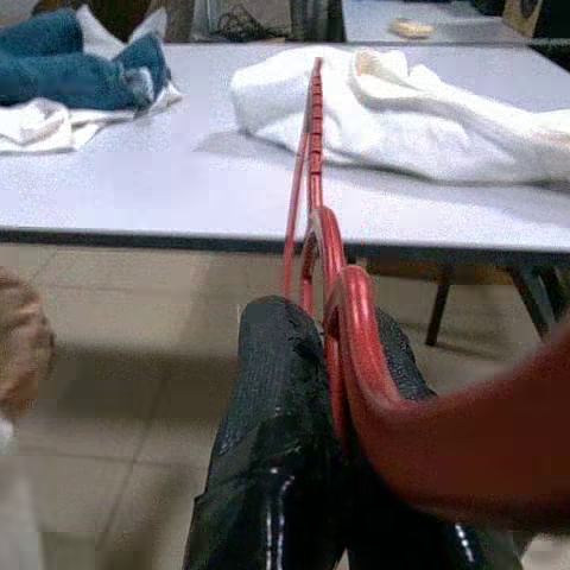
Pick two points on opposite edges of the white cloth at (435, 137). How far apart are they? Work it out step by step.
True size ≈ 8.9 cm
Edge pixels: (429, 178), (445, 83)
Size in pixels = √((445 - 429)² + (178 - 83)²) = 96 px
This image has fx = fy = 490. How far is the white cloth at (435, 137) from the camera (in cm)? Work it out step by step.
Distance from the camera = focal length × true size / size in pixels = 490 × 8.9 / 96 = 45.4 cm
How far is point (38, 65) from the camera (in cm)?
55.9
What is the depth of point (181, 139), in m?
0.518
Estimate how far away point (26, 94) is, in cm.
55.2
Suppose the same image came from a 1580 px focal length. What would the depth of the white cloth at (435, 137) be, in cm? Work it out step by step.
Distance from the camera = focal length × true size / size in pixels = 1580 × 8.9 / 96 = 146.5 cm
